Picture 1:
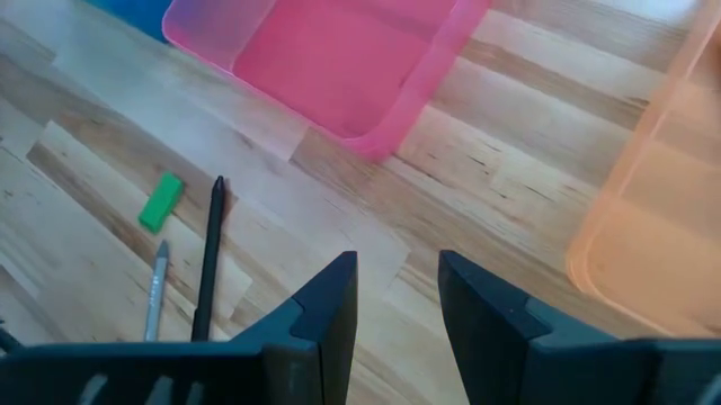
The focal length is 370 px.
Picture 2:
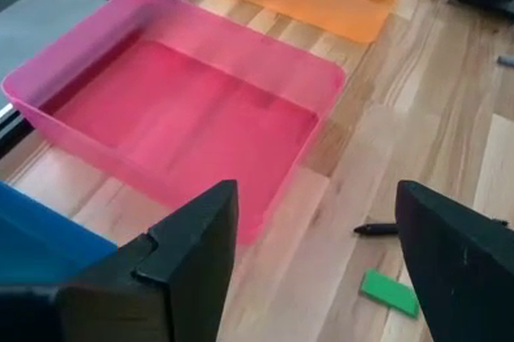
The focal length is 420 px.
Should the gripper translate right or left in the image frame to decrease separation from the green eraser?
Right.
